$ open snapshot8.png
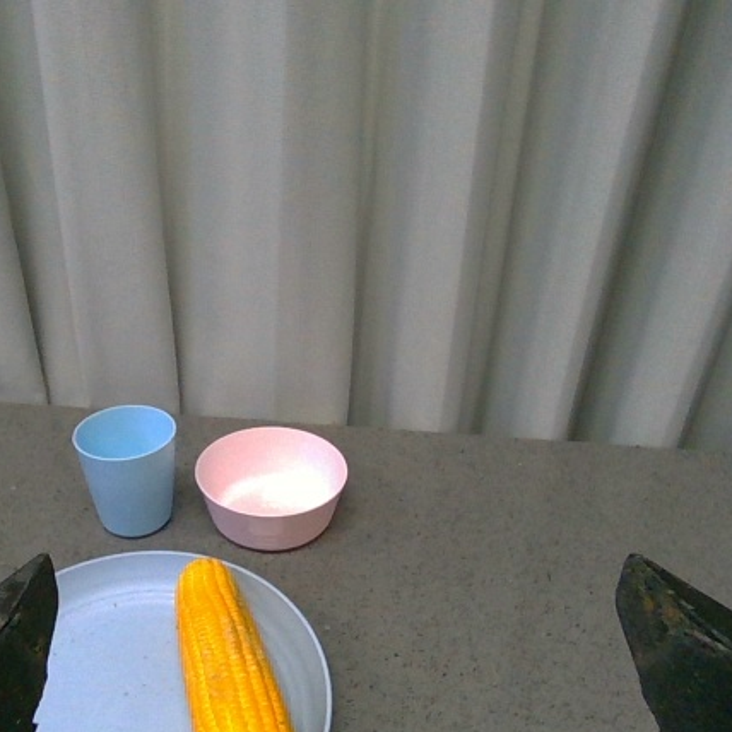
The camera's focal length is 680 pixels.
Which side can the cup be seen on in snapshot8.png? left
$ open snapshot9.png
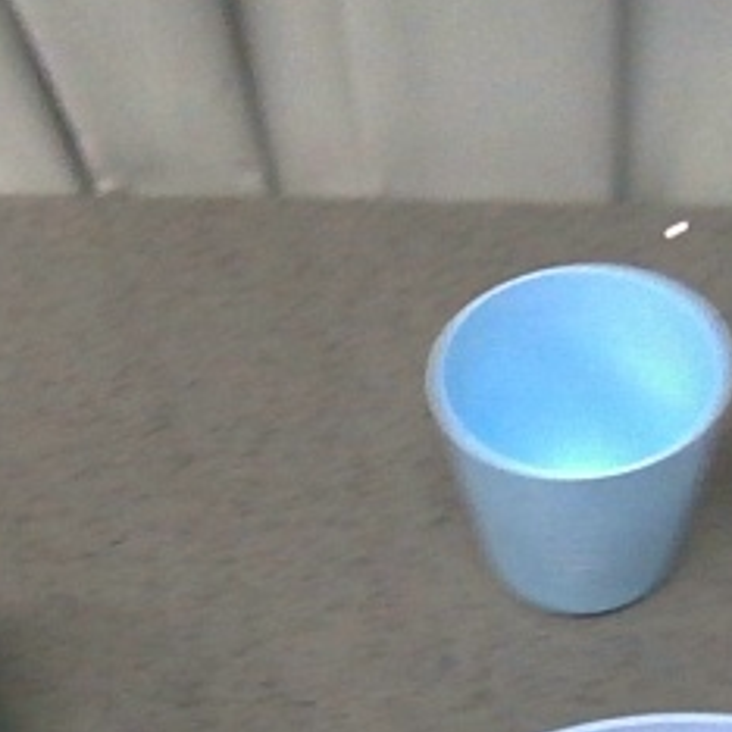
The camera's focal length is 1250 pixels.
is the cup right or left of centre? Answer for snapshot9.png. right
